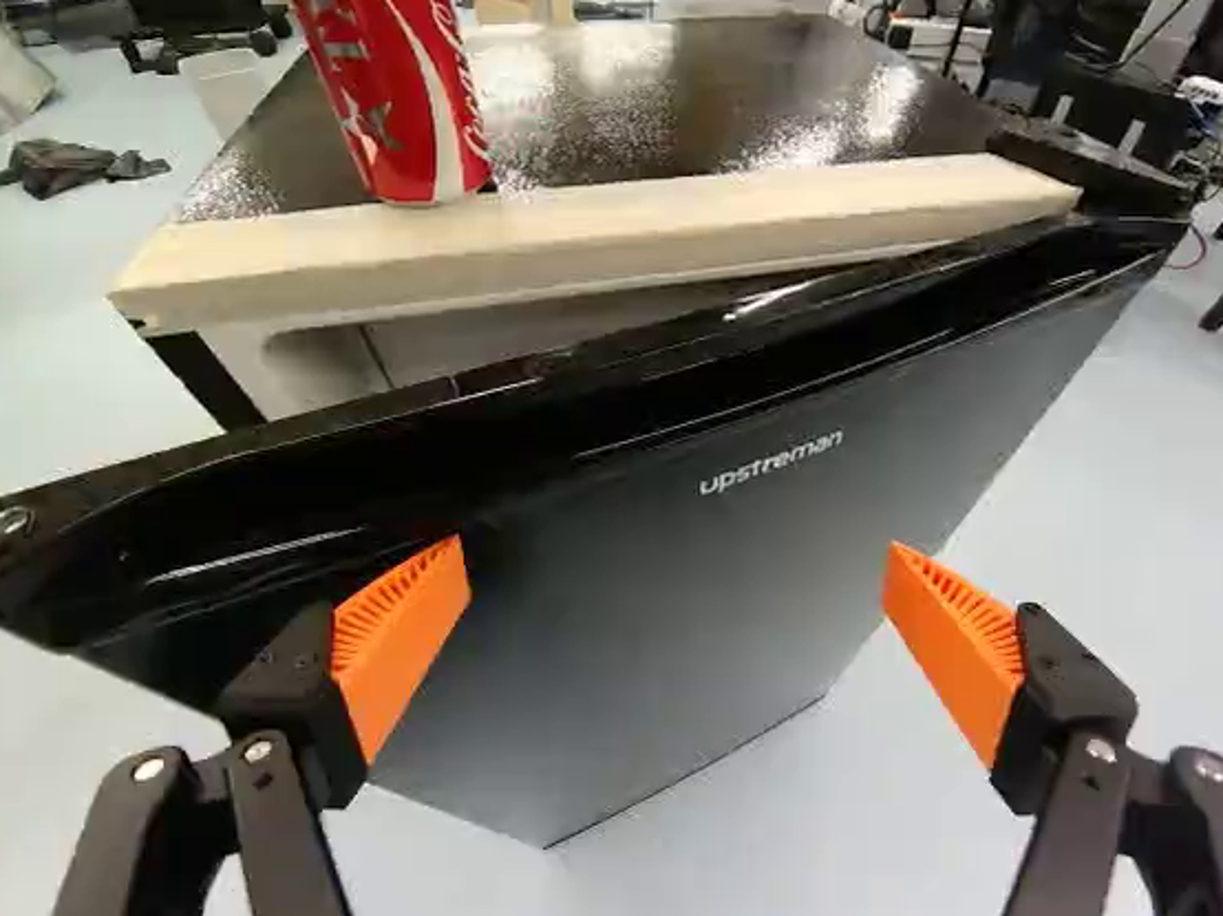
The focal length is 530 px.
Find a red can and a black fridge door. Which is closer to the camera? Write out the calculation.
Red can: at (387, 54), depth ≈ 19.3 cm
Black fridge door: at (681, 548), depth ≈ 25.1 cm
Depths: 19.3 < 25.1
Closer: red can
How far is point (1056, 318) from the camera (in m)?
0.258
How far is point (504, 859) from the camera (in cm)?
70.6
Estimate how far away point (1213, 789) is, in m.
0.093
